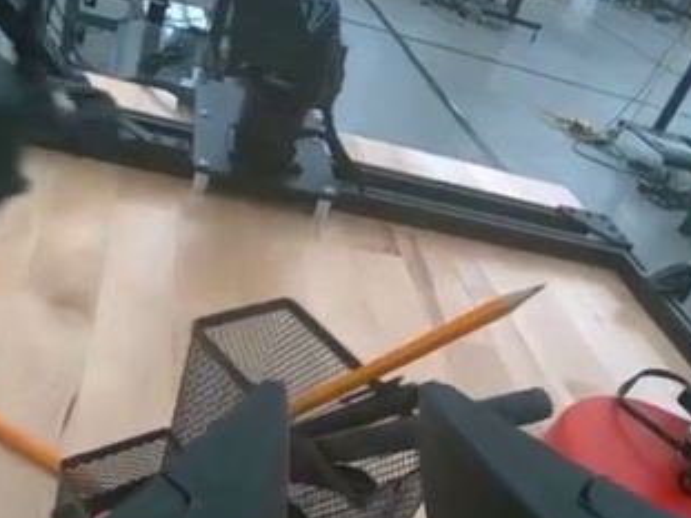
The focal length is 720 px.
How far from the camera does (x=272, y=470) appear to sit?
2.96 inches

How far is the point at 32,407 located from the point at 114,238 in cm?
17.0

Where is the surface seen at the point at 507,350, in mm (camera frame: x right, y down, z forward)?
(118, 68, 540)

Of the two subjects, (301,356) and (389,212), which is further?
(389,212)

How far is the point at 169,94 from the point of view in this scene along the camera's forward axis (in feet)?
2.365

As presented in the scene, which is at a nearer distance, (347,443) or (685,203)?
(347,443)

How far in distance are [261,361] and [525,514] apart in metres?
0.244

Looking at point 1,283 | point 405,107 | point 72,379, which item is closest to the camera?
point 72,379

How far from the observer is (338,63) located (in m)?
0.573

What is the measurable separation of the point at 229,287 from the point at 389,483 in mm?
268

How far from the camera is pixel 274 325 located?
0.311 metres

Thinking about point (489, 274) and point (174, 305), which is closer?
point (174, 305)

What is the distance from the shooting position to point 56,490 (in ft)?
1.016

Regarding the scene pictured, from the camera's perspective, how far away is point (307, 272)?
21.14 inches

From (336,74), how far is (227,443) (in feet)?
1.718

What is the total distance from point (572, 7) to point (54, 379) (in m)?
5.356

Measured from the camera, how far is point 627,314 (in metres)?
0.656

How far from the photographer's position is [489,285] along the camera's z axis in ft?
2.019

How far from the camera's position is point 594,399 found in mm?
475

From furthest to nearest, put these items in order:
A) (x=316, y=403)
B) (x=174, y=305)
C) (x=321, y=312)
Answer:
(x=321, y=312), (x=174, y=305), (x=316, y=403)

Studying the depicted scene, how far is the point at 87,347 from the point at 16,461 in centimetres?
8.9

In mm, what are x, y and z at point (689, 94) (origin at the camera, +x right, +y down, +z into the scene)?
(2046, -975, 4516)

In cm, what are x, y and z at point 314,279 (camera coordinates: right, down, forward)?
(-2.4, 1.5, 53.4)
